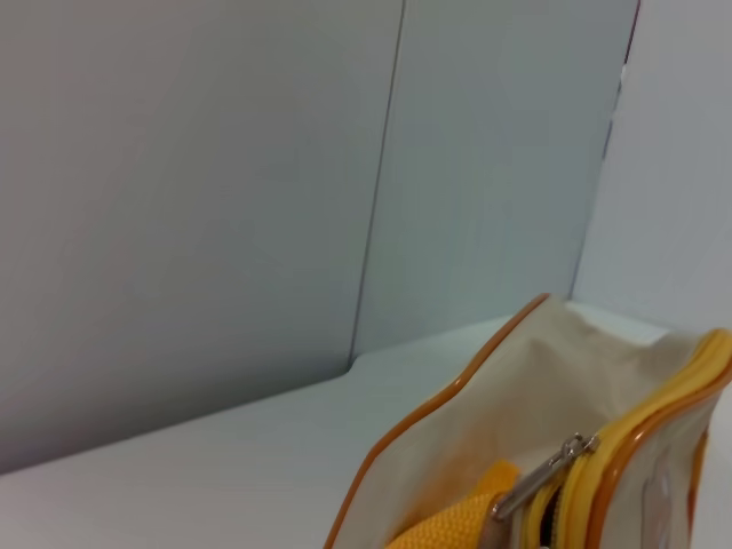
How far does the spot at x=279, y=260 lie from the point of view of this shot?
48.1 cm

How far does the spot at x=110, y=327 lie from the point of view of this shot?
39.5 cm

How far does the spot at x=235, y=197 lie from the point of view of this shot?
43.6 cm

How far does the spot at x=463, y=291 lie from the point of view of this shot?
68.6 cm

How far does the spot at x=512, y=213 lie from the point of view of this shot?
72.0 cm

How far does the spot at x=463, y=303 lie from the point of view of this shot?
69.3 cm

